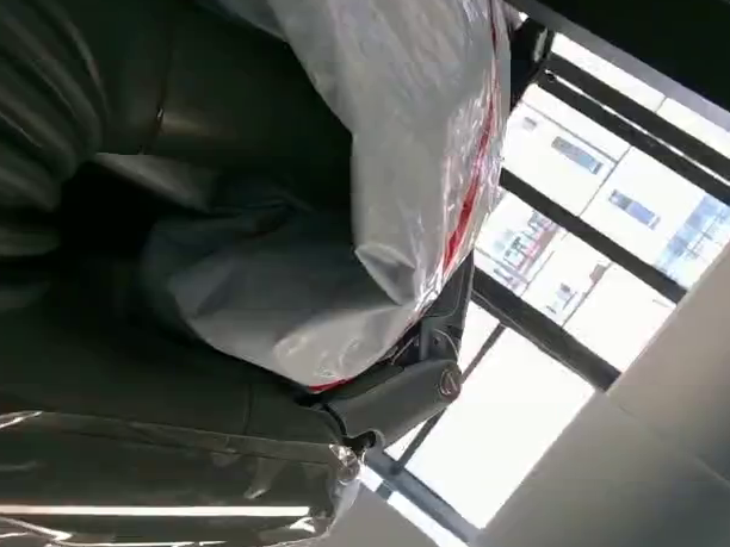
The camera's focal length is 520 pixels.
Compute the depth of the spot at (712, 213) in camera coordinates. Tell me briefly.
The depth is 7.6 feet.
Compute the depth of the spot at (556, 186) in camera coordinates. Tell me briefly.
The depth is 8.6 feet.
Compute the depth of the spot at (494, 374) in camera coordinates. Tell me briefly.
The depth is 9.2 feet.
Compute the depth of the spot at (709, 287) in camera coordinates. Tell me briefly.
The depth is 6.8 feet.
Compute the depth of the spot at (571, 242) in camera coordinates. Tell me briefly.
The depth is 8.6 feet.
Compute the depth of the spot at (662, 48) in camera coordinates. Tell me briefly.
The depth is 1.0 feet.
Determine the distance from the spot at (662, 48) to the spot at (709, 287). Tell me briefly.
7.2 feet
